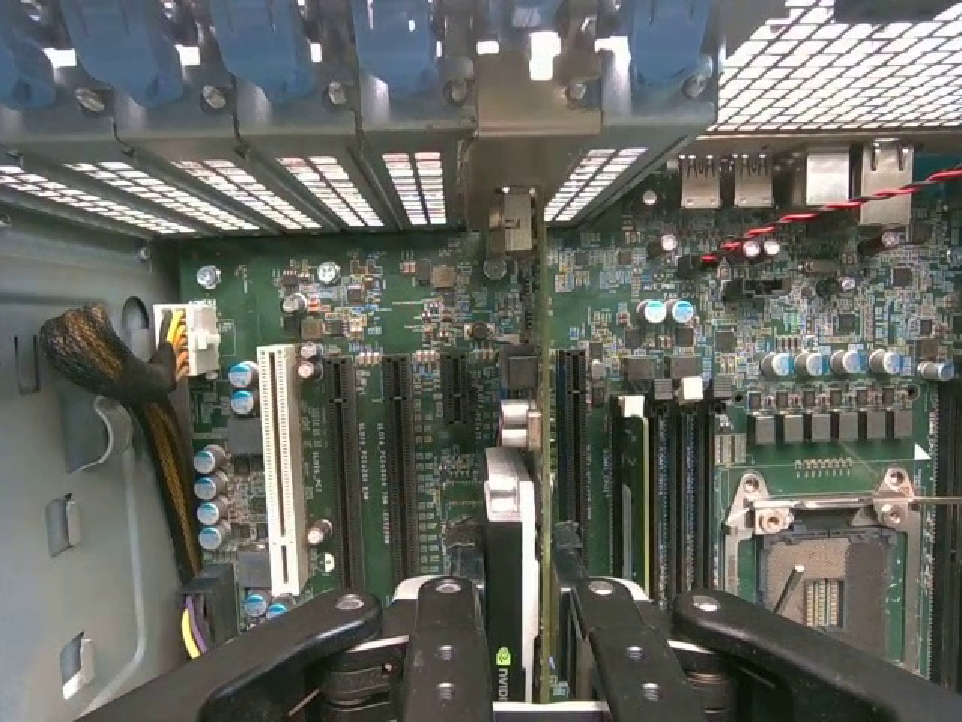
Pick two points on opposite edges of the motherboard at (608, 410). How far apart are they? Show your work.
Actual size ≈ 27.9 cm
Edges: (190, 383), (943, 433)
Size in the image = sqrt((943 - 190)^2 + (433 - 383)^2) = 755 px
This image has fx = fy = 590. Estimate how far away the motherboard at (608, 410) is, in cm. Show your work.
Distance = focal length * actual size / size in the image = 590 * 27.9 / 755 = 21.8 cm
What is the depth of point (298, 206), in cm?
15.9
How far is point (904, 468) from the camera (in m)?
0.220
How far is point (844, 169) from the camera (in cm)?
18.4
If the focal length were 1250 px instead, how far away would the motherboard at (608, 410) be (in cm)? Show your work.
Distance = focal length * actual size / size in the image = 1250 * 27.9 / 755 = 46.2 cm
